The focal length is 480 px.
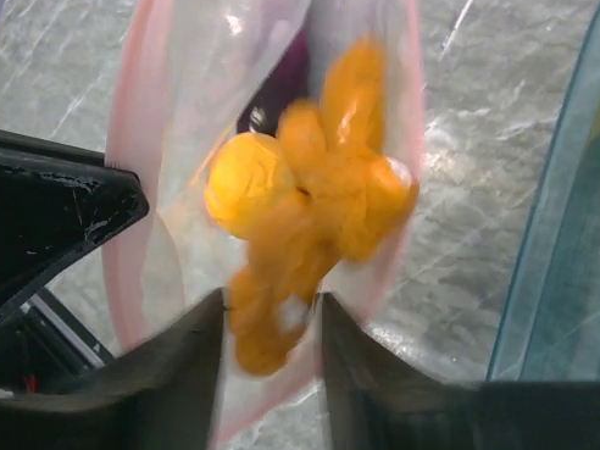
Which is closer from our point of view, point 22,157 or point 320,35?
point 22,157

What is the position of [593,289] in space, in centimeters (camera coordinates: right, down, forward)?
(15.9, 3.5, 26.1)

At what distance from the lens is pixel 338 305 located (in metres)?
0.13

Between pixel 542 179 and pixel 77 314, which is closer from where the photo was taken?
pixel 542 179

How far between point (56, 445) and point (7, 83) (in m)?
0.60

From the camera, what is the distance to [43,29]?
0.51 m

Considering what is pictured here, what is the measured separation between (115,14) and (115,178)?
41.0cm

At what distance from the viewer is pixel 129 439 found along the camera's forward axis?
0.06m

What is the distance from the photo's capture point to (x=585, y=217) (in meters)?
0.27

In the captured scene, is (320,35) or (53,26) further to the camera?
(53,26)

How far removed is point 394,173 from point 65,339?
0.43 metres

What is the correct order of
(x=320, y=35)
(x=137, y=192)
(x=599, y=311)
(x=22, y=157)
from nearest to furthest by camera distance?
1. (x=22, y=157)
2. (x=137, y=192)
3. (x=599, y=311)
4. (x=320, y=35)

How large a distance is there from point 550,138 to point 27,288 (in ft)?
0.90

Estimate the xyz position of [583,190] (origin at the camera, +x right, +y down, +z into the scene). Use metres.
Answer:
(0.157, -0.019, 0.268)

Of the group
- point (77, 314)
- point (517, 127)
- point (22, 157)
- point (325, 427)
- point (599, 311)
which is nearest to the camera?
point (22, 157)

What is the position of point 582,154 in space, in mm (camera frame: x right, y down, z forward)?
(157, -39, 270)

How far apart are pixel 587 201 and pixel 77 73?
458mm

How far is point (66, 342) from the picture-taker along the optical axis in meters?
0.45

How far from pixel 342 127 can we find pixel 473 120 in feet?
0.59

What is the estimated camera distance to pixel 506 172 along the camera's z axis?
287 millimetres

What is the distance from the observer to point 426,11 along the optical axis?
31.9cm

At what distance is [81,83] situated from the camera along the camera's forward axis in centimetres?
47.4

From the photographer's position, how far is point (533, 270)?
0.28 metres
